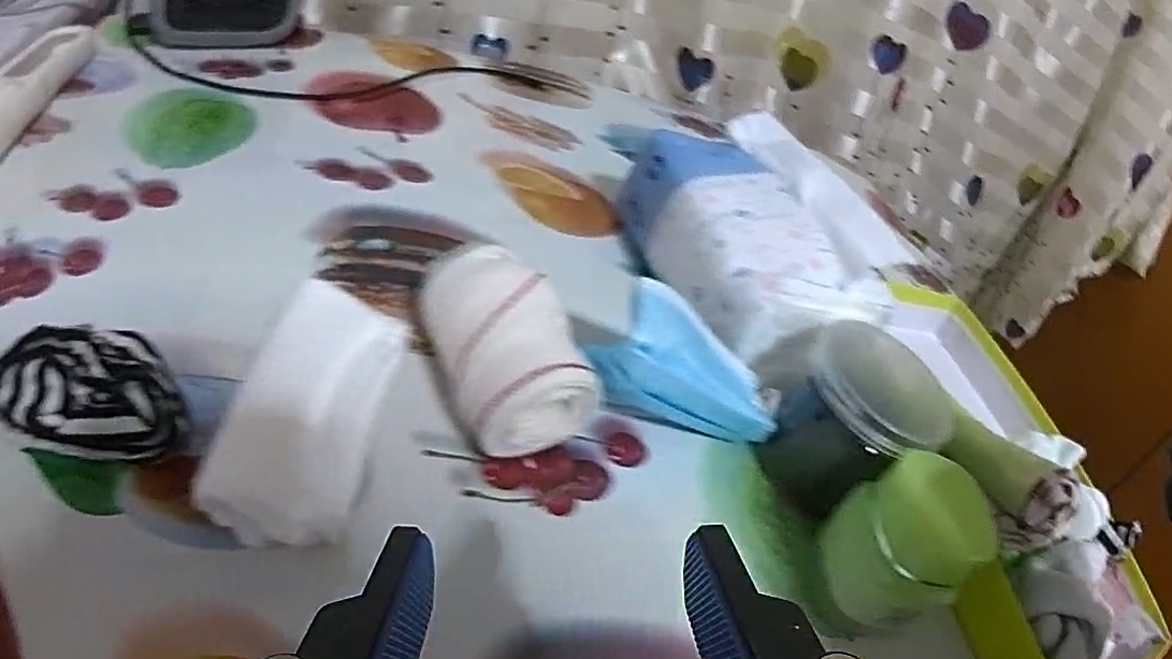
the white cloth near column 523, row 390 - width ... 46 mm.
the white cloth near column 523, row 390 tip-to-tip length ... 79 mm.
